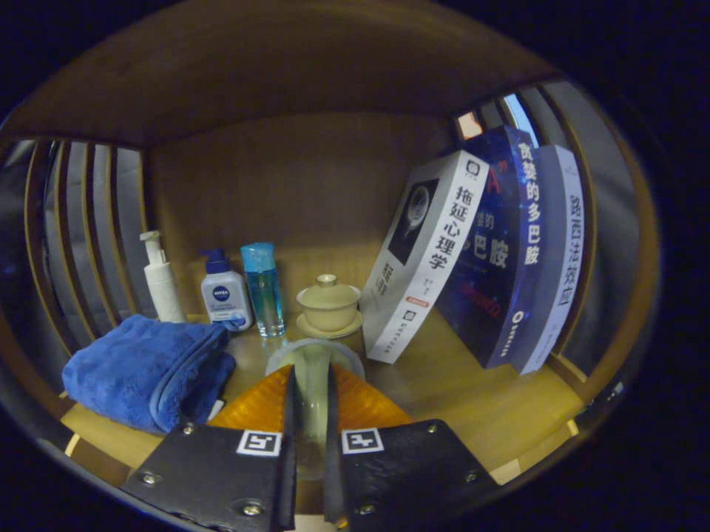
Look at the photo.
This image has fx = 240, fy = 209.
Given 100 mm, is the blue cap near (259, 258) nearer the camera than that? Answer: nope
Can you tell how far the folded blue towel near (149, 372) is from the camera (mm)? Answer in a sentence. Answer: The camera is 121 mm from the folded blue towel near (149, 372).
Quick one: depth of the wooden shelf floor near (470, 407) (mm)? Tell me briefly. Answer: 165 mm.
Which is further into the scene, the spot at pixel (367, 434) or the tall white pump dispenser near (160, 277)? Tell me briefly. Answer: Probably the tall white pump dispenser near (160, 277).
